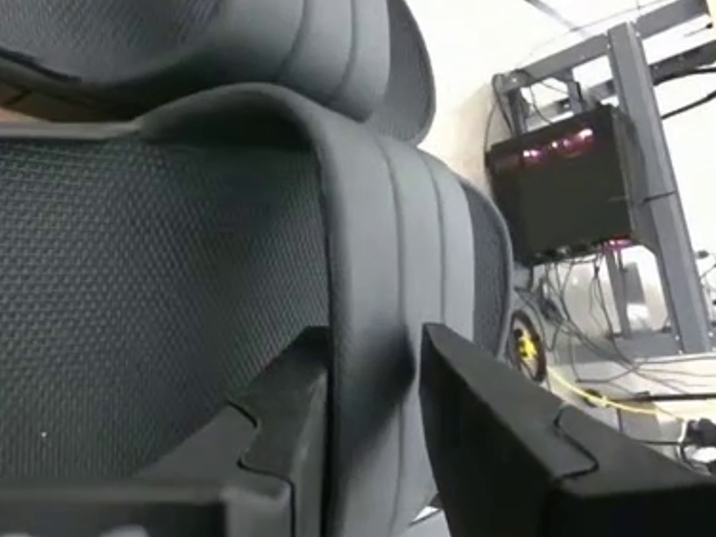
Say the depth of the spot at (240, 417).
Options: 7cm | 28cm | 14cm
7cm
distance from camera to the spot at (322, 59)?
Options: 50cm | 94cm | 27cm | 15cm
15cm
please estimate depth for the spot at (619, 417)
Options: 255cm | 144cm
255cm
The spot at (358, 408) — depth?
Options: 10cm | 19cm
10cm
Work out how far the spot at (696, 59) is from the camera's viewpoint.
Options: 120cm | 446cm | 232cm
232cm
